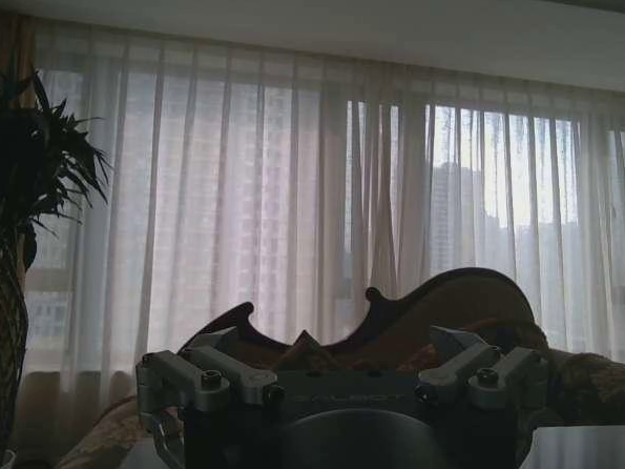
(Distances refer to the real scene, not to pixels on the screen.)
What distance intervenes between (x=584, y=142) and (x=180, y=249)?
2.741 m

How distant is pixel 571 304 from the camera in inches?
104.40

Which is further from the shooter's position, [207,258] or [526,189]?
[526,189]

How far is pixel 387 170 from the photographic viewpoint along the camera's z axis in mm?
2530

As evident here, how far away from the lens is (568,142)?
278.3cm

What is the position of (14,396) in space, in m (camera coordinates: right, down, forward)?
(-1.086, 0.591, 1.480)

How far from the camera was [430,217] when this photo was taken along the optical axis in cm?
256.7

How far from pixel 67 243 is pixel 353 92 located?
1.846 m

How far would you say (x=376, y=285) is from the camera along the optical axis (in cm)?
242.9

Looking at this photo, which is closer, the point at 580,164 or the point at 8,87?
the point at 8,87

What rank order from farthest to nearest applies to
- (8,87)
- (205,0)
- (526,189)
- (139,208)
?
(526,189) > (139,208) > (205,0) > (8,87)

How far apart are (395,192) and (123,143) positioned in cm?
159.4

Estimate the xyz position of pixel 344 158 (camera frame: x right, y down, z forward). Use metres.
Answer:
(0.188, -0.458, 2.486)

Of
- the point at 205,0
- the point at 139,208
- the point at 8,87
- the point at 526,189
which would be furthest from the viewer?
the point at 526,189

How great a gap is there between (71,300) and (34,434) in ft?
2.291

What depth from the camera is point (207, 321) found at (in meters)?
2.244

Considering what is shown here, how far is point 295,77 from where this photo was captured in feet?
8.140

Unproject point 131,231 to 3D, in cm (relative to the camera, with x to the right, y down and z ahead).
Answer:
(-98.0, -1.5, 223.0)

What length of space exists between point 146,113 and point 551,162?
101.46 inches

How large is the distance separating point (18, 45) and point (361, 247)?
6.901 ft

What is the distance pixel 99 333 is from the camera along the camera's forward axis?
215.5 centimetres

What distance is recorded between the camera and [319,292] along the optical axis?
2377mm

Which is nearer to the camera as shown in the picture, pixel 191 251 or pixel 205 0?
pixel 205 0
